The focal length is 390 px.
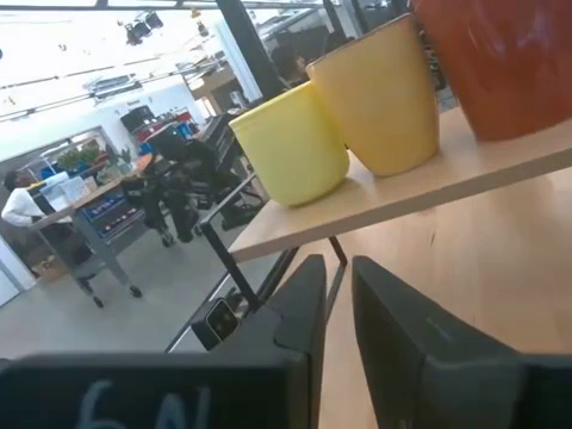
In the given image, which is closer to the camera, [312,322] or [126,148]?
[312,322]

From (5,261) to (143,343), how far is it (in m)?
2.31

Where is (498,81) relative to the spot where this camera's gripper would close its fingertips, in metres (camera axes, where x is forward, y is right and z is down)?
(0.129, 0.119, -0.103)

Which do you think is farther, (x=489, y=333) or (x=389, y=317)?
(x=489, y=333)

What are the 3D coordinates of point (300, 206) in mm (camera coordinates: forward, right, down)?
(340, 13, -7)

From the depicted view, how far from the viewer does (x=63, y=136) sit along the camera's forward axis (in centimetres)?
392.7

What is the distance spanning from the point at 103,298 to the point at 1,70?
2.27 meters

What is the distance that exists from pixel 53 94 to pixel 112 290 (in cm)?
199.4

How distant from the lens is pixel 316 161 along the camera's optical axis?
0.32 meters

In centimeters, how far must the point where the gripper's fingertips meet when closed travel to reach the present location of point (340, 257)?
44.5

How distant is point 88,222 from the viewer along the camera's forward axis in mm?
3159

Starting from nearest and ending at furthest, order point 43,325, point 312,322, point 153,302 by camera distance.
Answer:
point 312,322, point 153,302, point 43,325

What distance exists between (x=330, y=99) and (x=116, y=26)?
447.7 cm

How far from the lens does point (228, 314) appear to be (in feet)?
1.60

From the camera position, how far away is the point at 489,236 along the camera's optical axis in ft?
1.36

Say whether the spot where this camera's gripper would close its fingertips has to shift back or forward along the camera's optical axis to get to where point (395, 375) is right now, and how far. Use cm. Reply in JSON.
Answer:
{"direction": "back", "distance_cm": 3.7}

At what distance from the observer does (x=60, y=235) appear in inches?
134.28

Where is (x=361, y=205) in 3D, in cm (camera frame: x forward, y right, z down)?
(27.7, 5.5, -0.6)

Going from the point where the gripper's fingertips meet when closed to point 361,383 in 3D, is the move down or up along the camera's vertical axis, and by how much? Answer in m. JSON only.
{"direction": "down", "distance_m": 0.125}

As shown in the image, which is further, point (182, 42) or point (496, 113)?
point (182, 42)

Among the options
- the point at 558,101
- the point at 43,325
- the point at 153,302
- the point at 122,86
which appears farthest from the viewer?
the point at 122,86

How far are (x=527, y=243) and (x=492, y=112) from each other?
0.19 metres

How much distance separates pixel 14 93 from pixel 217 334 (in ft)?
13.94

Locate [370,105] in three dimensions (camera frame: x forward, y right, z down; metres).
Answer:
(0.275, 0.060, -0.078)

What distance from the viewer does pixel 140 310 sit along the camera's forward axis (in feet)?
9.39

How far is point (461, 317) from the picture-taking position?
33.2 centimetres

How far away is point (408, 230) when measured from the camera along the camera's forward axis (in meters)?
0.52
